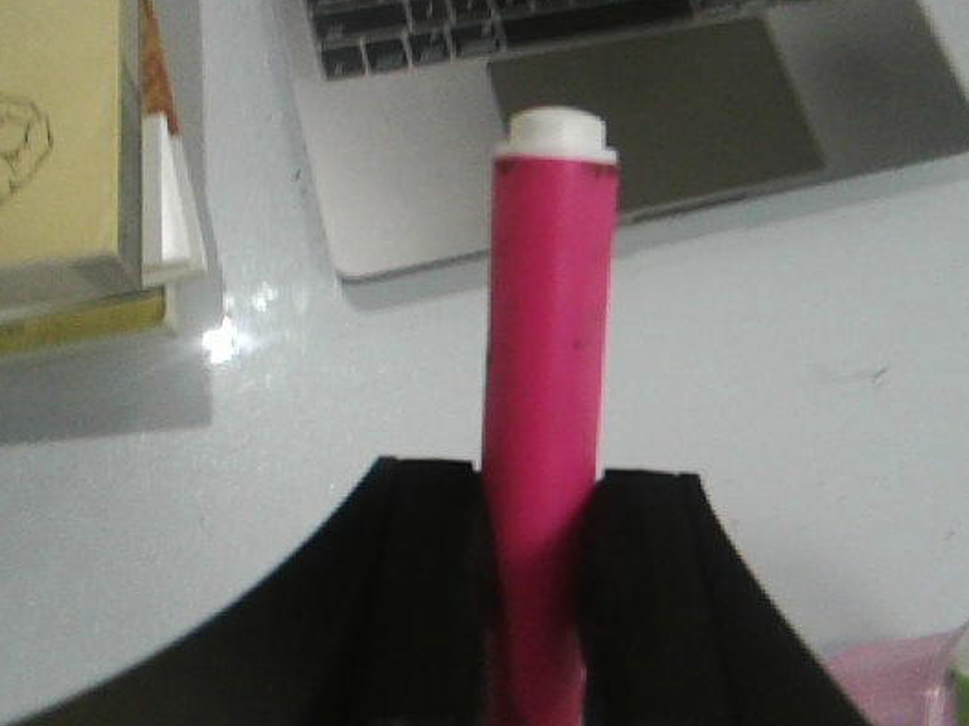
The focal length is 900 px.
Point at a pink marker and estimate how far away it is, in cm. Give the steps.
Pixel: (556, 190)
Opposite edges: (484, 459), (594, 464)
Span in the image = √((594 − 484)² + (464 − 459)²) = 110 px
Actual span ≈ 1.3 cm
Depth = focal length × actual span ÷ span in the image = 900 × 1.3 ÷ 110 = 10.6 cm
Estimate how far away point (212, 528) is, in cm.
32.7
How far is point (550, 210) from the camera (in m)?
0.101
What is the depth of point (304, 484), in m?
0.337
